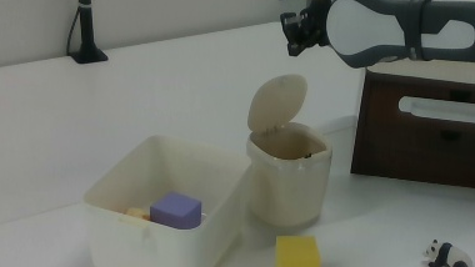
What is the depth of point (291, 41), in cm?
115.5
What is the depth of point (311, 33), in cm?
112.7
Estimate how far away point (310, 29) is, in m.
1.12
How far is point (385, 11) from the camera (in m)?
0.85
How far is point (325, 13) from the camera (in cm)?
106.5
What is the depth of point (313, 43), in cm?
117.2
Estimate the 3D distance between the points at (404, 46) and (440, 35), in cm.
5.1
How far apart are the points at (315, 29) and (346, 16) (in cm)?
23.7
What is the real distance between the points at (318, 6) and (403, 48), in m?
0.27
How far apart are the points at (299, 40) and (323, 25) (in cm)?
9.0
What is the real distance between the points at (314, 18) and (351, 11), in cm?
21.6
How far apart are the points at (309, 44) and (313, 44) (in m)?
0.006
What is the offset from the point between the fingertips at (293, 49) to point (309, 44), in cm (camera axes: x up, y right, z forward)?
0.0, 2.5, -3.9
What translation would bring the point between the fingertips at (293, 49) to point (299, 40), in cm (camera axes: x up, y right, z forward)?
0.4, 1.0, -4.7
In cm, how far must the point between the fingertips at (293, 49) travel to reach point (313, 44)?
4.9
